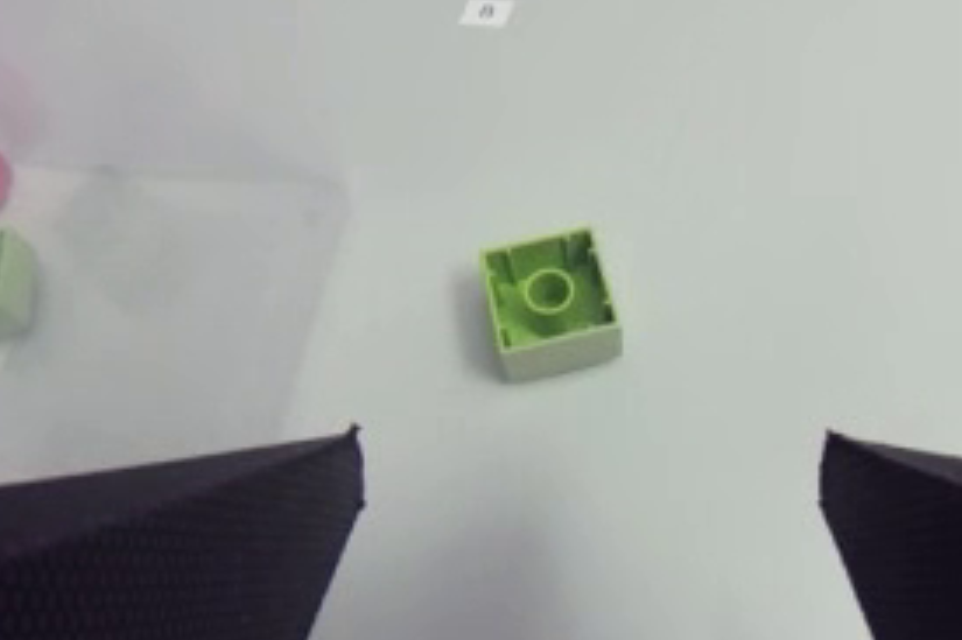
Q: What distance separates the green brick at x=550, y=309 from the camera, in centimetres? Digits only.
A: 21.5
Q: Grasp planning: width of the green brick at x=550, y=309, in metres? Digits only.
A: 0.031
